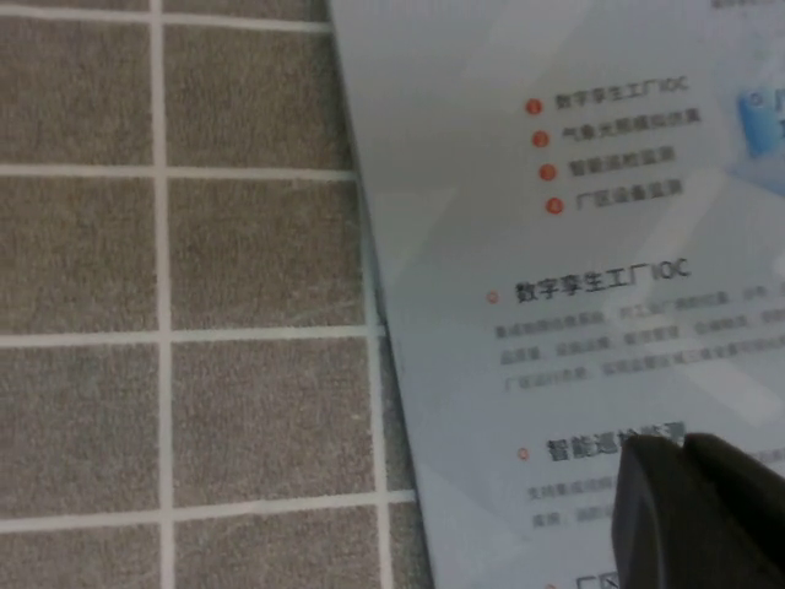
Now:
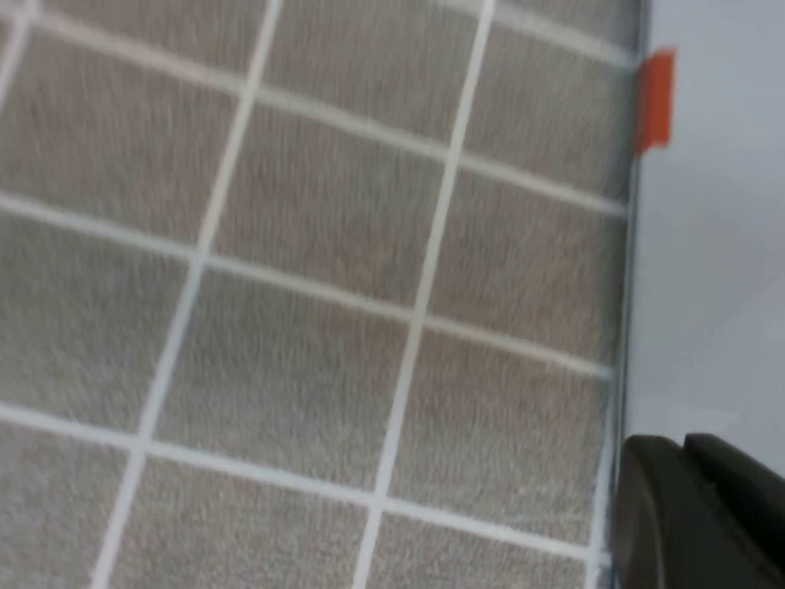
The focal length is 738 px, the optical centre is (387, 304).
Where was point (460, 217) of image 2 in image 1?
[178, 69]
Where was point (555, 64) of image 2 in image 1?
out of view
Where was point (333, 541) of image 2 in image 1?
[130, 379]
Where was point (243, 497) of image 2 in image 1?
[38, 364]
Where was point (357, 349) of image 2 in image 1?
[109, 212]
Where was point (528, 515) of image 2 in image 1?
[301, 314]
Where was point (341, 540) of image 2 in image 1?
[138, 376]
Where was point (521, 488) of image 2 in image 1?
[291, 293]
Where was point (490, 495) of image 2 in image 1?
[263, 305]
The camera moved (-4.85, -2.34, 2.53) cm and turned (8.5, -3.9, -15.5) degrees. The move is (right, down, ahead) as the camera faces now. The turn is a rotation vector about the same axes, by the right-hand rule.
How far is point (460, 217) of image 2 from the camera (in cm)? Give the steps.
Match in image 1: (178, 69)
Lens distortion: small
Corrected for the turn = (178, 69) rotated by (-8.5, 3.9, 15.5) degrees = (290, 148)
Parallax in x = 290 − 460 = -170 px
Pixels from centre = 290 − 387 = -97 px
Depth = (focal length × move right − pixels from centre × move ahead) ÷ parallax = (738 × (-4.85) − (-97) × 2.53) ÷ (-170) = (-3579.3 − (-245.41)) ÷ (-170) = -3333.89 ÷ (-170) = 19.6 cm
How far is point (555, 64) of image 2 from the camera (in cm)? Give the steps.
Match in image 1: out of view, so can't triangulate
Depth by eye ≈ 21.7 cm
